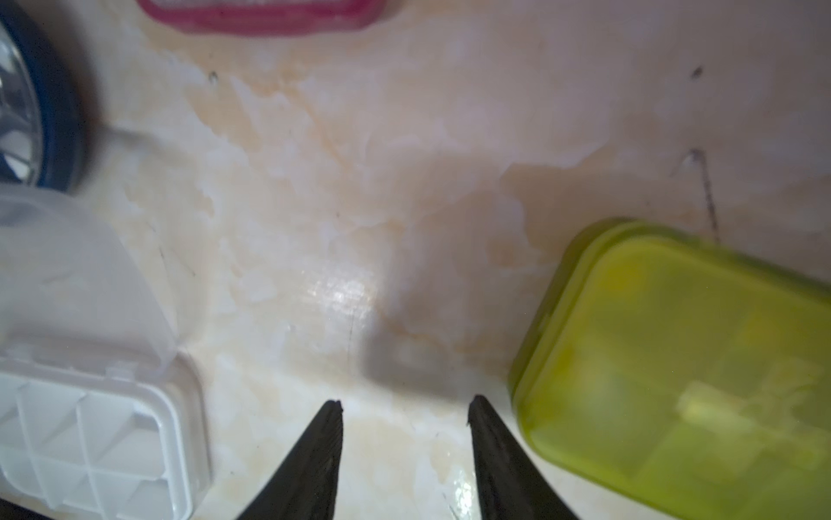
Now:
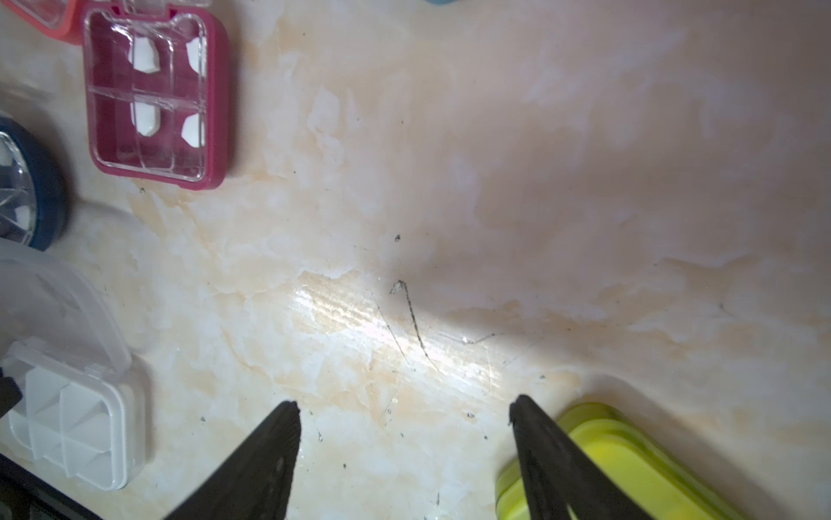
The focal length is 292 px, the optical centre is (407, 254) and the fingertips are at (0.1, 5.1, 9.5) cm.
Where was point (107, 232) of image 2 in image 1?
[158, 160]
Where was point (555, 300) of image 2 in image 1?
out of view
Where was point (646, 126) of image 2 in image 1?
out of view
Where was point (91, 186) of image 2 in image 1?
[122, 92]
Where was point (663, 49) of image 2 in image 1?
out of view
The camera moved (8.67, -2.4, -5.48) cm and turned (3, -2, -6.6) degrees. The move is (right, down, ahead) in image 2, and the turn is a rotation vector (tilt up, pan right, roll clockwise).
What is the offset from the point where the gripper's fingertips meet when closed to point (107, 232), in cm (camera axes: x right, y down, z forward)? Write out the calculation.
Same point in image 1: (158, 160)
Lens distortion: small
With the camera's turn undone = (158, 160) rotated by (-3, 2, 6.6) degrees = (190, 153)
Disparity in x = 190 − 107 = 83 px
Pixels from centre = 190 − 407 = -217 px
Depth = (focal length × move right − pixels from centre × move ahead) / disparity = (292 × 8.67 − (-217) × (-5.48)) / 83 = (2531.64 − 1189.16) / 83 = 1342.48 / 83 = 16.2 cm
Right of the camera = (x − centre x) × depth / focal length = (107 − 407) × 16.2 / 292 = -16.6 cm
Down from the camera = (y − centre y) × depth / focal length = (232 − 254) × 16.2 / 292 = -1.2 cm
From the fingertips = (right, down, depth) − fingertips = (-16.6, -1.2, 16.2) − (0.1, 5.1, 9.5) = (-16.7, -6.3, 6.7) cm
Between the fingers? no
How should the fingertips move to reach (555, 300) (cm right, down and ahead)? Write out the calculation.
Same point in image 1: out of view, so can't triangulate
Depth by eye ≈ 12.0 cm
Right of the camera = (x − centre x) × depth / focal length = (555 − 407) × 12.0 / 292 = 6.1 cm
Down from the camera = (y − centre y) × depth / focal length = (300 − 254) × 12.0 / 292 = 1.9 cm
From the fingertips = (right, down, depth) − fingertips = (6.1, 1.9, 12.0) − (0.1, 5.1, 9.5) = (6.0, -3.2, 2.5) cm
Between the fingers? no
